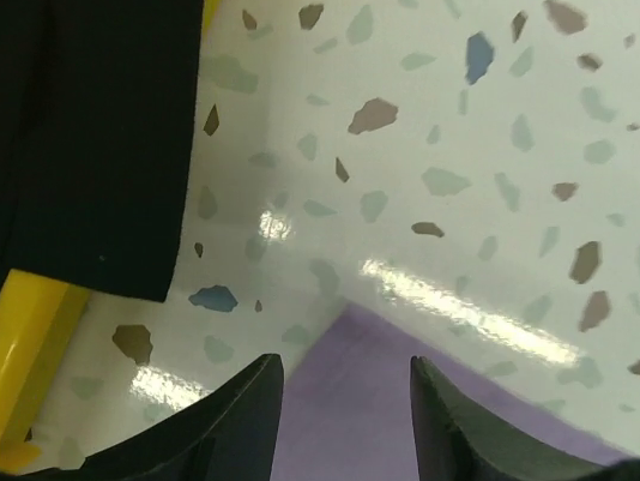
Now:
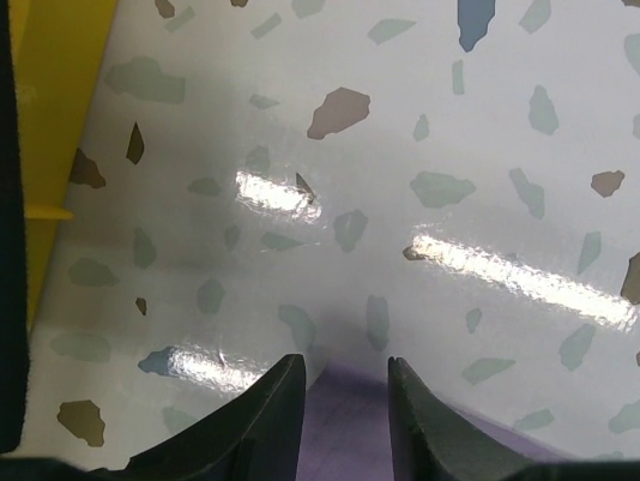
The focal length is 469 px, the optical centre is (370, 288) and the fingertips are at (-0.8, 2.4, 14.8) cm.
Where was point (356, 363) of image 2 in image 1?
[368, 311]
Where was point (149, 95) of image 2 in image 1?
[228, 85]
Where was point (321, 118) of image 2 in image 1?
[360, 118]
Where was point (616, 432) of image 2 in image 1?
[562, 383]
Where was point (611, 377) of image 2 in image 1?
[560, 339]
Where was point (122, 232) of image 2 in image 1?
[193, 188]
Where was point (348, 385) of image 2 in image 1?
[359, 328]
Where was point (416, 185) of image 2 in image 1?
[426, 177]
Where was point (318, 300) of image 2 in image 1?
[343, 258]
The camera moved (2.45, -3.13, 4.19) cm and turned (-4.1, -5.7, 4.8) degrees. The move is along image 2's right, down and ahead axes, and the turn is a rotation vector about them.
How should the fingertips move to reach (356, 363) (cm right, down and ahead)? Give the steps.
Match in image 1: (368, 311)
Lens distortion: small
Without the rotation = (368, 311) rotated by (4.1, 5.7, -4.8) degrees = (415, 276)
Disparity in y = 276 - 363 = -87 px
Pixels from centre = 276 - 288 = -12 px
Depth = (focal length * move down - pixels from centre * move ahead) / disparity = (469 * (-3.13) - (-12) * 4.19) / (-87) = (-1467.97 - (-50.28)) / (-87) = -1417.69 / (-87) = 16.3 cm
Right of the camera = (x - centre x) * depth / focal length = (356 - 370) * 16.3 / 469 = -0.5 cm
Down from the camera = (y - centre y) * depth / focal length = (363 - 288) * 16.3 / 469 = 2.6 cm
From the fingertips = (right, down, depth) - fingertips = (-0.5, 2.6, 16.3) - (-0.8, 2.4, 14.8) = (0.3, 0.2, 1.5) cm
Would closing now pinch that exact spot? maybe
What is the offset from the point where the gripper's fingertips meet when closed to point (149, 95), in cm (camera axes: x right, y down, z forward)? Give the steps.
Match in image 1: (228, 85)
Lens distortion: small
Without the rotation = (228, 85) rotated by (4.1, 5.7, -4.8) degrees = (256, 61)
Disparity in x = 256 - 149 = 107 px
Pixels from centre = 256 - 370 = -114 px
Depth = (focal length * move right - pixels from centre * move ahead) / disparity = (469 * 2.45 - (-114) * 4.19) / 107 = (1149.05 - (-477.66)) / 107 = 1626.71 / 107 = 15.2 cm
Right of the camera = (x - centre x) * depth / focal length = (149 - 370) * 15.2 / 469 = -7.2 cm
Down from the camera = (y - centre y) * depth / focal length = (95 - 288) * 15.2 / 469 = -6.3 cm
From the fingertips = (right, down, depth) - fingertips = (-7.2, -6.3, 15.2) - (-0.8, 2.4, 14.8) = (-6.4, -8.7, 0.4) cm
Would closing now pinch that exact spot? no
